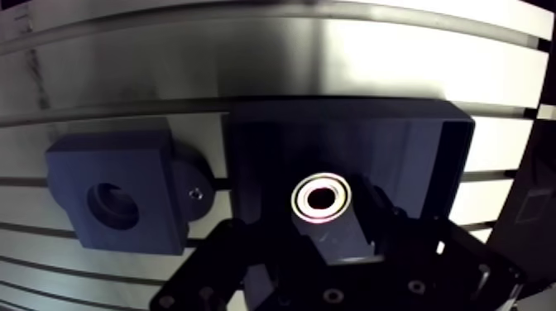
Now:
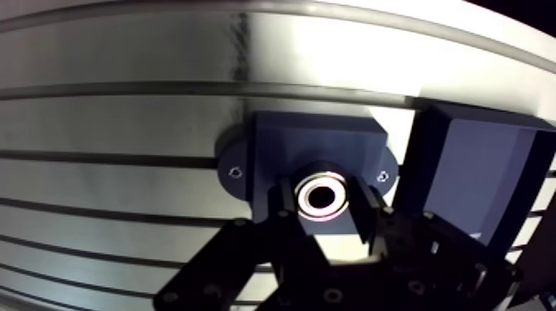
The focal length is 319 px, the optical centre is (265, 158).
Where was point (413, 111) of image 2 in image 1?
[219, 114]
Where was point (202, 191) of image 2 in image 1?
[54, 207]
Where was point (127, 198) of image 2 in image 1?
[12, 213]
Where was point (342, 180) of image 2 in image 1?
moved
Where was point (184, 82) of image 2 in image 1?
[17, 114]
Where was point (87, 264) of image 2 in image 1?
[10, 268]
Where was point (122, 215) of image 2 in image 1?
[16, 226]
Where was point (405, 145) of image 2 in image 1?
[222, 156]
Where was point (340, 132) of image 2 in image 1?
[109, 152]
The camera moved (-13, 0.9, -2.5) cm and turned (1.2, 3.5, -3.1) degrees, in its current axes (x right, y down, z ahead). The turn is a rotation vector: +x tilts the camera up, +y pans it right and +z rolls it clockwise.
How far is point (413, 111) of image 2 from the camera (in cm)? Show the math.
Same point in image 1: (219, 114)
Lens distortion: too large to triangulate
Estimated depth ≈ 18.9 cm
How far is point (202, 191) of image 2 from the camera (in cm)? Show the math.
Same point in image 1: (54, 207)
Lens distortion: too large to triangulate
Estimated depth ≈ 21.4 cm
